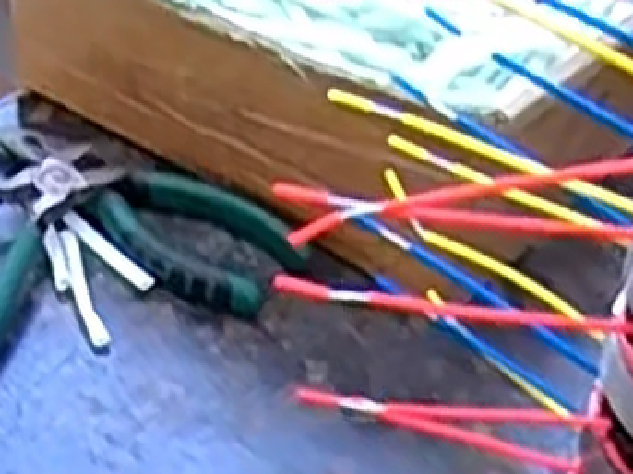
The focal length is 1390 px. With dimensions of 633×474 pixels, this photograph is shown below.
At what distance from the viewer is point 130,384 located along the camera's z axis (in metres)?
0.483

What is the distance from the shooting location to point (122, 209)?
536 millimetres

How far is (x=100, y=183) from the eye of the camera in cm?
53.8

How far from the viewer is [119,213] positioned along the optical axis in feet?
1.749

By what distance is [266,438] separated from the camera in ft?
1.557

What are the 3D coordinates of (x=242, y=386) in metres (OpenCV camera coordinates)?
(-0.026, 0.053, 0.490)

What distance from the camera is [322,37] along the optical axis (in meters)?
0.530

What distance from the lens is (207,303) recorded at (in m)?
0.513

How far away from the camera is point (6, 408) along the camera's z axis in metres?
0.468

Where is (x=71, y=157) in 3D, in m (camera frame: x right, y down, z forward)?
(-0.097, -0.032, 0.545)

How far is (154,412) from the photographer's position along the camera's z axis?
1.565ft

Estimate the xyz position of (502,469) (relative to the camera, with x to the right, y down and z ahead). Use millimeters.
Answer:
(61, 77, 471)
